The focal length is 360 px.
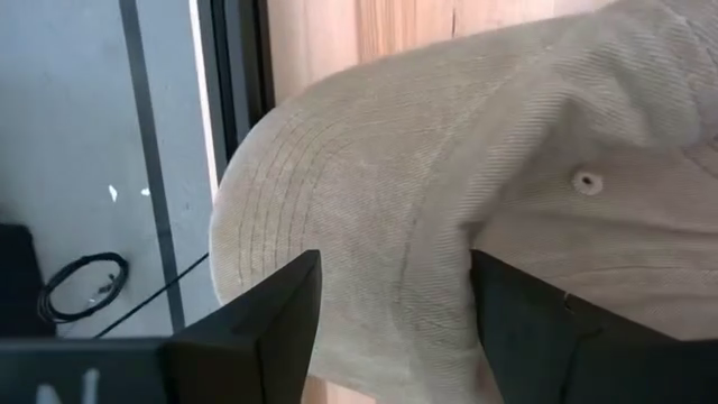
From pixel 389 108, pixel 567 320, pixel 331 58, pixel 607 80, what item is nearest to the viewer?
pixel 567 320

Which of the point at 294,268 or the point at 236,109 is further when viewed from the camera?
the point at 236,109

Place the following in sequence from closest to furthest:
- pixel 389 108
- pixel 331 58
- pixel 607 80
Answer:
1. pixel 607 80
2. pixel 389 108
3. pixel 331 58

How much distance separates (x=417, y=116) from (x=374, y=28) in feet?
0.135

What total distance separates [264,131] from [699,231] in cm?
13.9

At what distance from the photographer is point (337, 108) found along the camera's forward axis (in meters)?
0.119

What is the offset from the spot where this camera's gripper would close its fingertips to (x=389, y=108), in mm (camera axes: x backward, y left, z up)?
(-2, 2, 49)

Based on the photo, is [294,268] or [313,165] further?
[313,165]

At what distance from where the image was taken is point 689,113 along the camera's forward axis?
0.087 m

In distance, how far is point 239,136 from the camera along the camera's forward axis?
0.144 meters

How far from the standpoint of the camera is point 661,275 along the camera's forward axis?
112mm

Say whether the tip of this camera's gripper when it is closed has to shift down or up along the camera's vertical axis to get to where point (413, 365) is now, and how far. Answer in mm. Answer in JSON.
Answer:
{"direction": "down", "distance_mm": 27}

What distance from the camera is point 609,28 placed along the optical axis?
0.088 metres

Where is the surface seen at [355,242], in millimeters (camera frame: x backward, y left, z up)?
(-108, 2, -11)

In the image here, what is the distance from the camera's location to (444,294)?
9.6cm

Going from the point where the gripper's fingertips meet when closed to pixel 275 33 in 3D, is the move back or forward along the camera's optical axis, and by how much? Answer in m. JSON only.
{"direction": "forward", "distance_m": 0.028}

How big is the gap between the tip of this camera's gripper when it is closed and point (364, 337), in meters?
0.024

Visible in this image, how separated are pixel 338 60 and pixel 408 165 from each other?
2.18 inches

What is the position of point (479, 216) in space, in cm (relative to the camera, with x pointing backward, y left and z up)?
(-9.4, -3.0, -0.3)

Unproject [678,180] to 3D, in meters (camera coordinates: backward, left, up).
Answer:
(-0.105, -0.092, 0.008)

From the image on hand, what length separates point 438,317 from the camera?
0.320ft

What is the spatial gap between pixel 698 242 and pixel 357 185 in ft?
0.340

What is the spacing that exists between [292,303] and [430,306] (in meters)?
0.040

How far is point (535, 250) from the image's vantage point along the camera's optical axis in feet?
0.399

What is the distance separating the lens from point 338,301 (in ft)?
0.371

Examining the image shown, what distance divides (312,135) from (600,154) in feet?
0.281

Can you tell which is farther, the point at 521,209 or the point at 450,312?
the point at 521,209
